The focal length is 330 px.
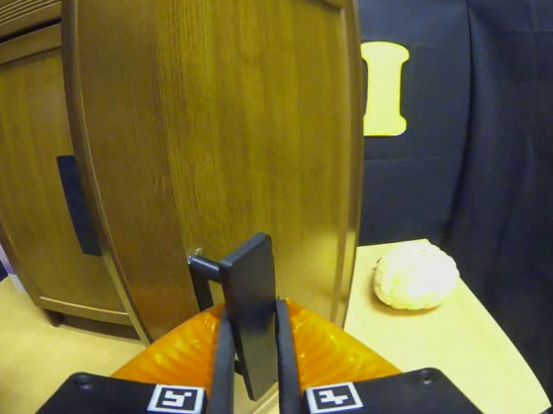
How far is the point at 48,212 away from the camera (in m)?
0.366

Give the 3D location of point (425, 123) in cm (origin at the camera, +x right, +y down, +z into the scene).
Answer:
(50.6, -29.9, 94.0)

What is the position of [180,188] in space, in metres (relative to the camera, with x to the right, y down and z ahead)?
(-0.045, -0.009, 0.142)

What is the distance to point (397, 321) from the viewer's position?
0.565m

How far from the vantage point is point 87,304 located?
0.458 metres

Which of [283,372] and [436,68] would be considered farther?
[436,68]

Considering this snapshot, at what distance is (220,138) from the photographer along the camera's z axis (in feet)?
0.516

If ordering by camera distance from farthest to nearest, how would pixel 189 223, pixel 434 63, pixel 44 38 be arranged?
pixel 434 63
pixel 44 38
pixel 189 223

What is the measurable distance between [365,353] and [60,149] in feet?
1.301

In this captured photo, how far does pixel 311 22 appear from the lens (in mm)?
211

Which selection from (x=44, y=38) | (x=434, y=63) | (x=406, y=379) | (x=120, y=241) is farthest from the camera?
(x=434, y=63)

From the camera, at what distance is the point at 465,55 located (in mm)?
840

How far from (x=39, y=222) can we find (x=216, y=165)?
38.9 cm

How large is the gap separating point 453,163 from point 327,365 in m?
1.149

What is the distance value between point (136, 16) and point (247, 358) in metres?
0.168

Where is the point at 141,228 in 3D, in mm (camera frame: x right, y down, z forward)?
(-52, 11, 117)

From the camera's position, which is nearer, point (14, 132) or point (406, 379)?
point (406, 379)

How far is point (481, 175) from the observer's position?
3.115ft

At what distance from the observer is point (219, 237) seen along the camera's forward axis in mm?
173

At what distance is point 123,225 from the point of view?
0.108 m

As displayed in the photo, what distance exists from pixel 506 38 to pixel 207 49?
1.062 m

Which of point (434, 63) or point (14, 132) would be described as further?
point (434, 63)

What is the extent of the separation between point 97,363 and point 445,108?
1239 millimetres
